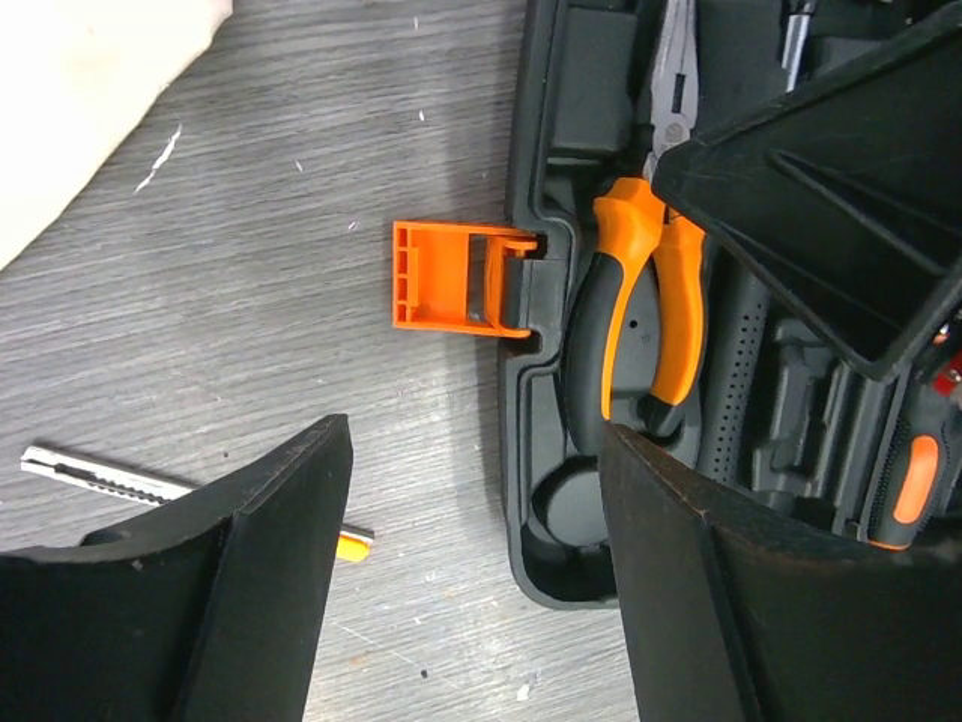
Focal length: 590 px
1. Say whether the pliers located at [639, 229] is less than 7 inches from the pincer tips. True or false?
true
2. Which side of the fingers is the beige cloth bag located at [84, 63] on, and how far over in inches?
4.1 inches to the left
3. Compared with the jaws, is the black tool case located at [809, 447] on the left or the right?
right
